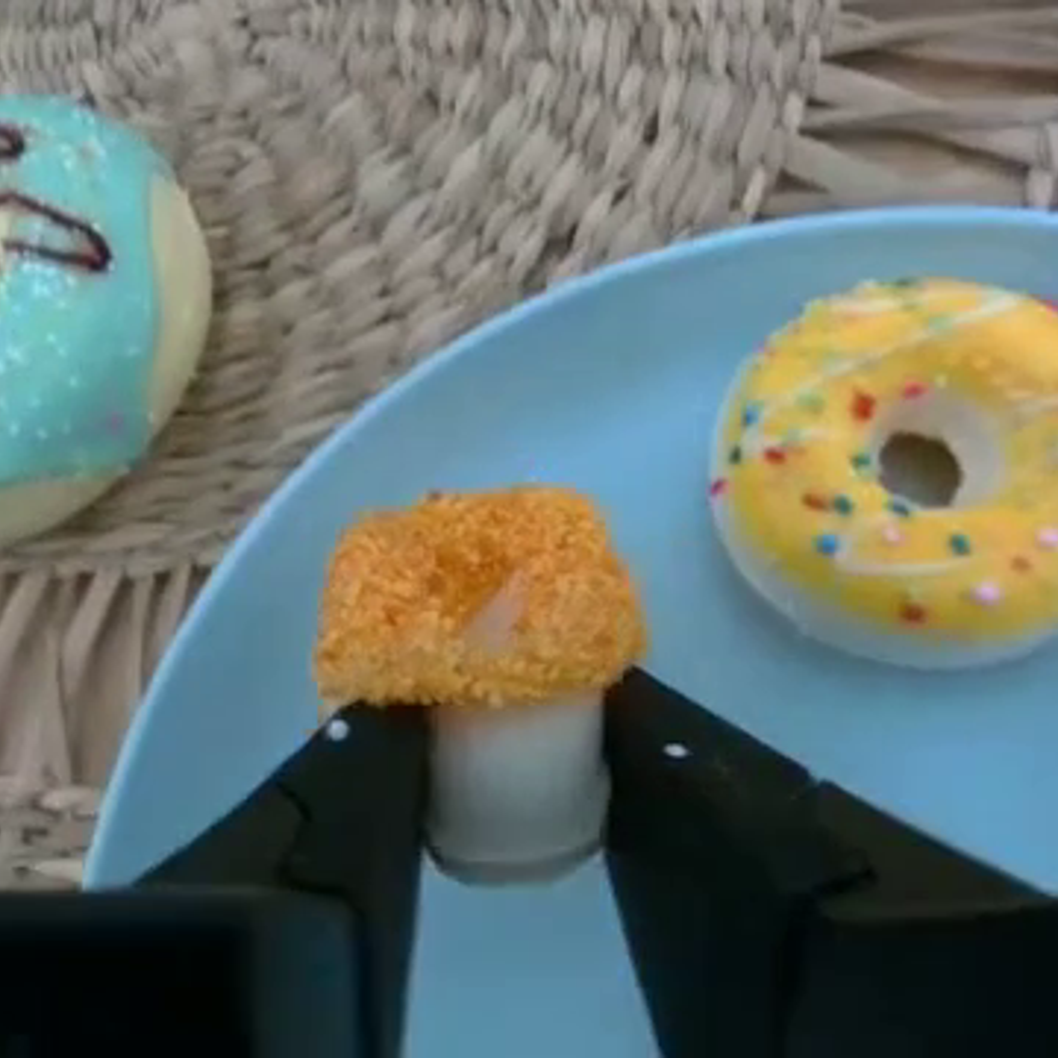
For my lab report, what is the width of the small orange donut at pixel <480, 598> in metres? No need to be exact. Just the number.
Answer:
0.03
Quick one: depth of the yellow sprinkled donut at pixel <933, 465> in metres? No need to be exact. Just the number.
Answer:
0.11
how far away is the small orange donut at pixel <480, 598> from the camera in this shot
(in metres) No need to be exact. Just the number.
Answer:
0.10
